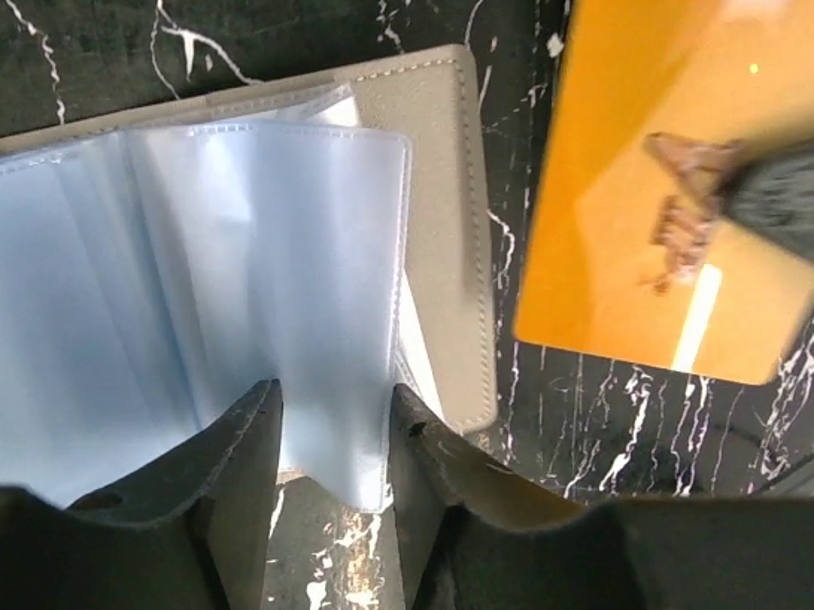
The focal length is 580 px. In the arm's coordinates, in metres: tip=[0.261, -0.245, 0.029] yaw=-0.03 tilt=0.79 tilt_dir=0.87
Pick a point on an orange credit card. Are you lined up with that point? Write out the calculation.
Orange credit card: pixel (689, 69)
Spot straight below the gripper: (322, 389)
Error right in the image ~ 0.035 m
Error up in the image ~ 0.074 m
Image right, in the arm's axes = (cos(yaw), sin(yaw)) = (cos(-0.03), sin(-0.03)) = (1.000, -0.030)
Image up, in the arm's axes = (-sin(yaw), cos(yaw)) = (0.030, 1.000)
Move = error right * image right + error up * image up = 0.035 * (1.000, -0.030) + 0.074 * (0.030, 1.000) = (0.037, 0.073) m
Goal = tip + move = (0.261, -0.245) + (0.037, 0.073) = (0.298, -0.172) m
Length of the move = sqrt(0.037**2 + 0.073**2) = 0.082 m
Lined up (within 0.02 m)? 0.082 >= 0.02, so no
